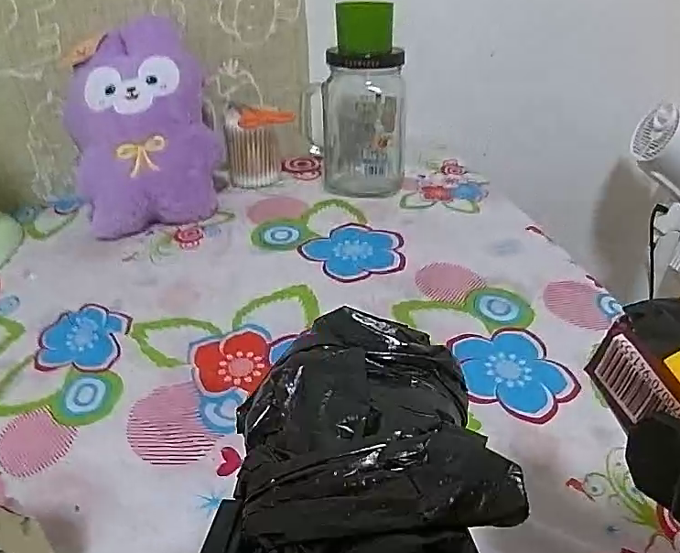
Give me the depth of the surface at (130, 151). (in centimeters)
47.0 cm, roughly.
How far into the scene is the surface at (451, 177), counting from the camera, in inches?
Looks like 23.2 in.
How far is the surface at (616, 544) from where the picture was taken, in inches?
8.7 in from the camera.
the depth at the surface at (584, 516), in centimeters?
23.6 cm from the camera.
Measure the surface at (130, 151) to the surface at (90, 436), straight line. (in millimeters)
roughly 276 mm
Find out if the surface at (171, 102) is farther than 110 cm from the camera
no
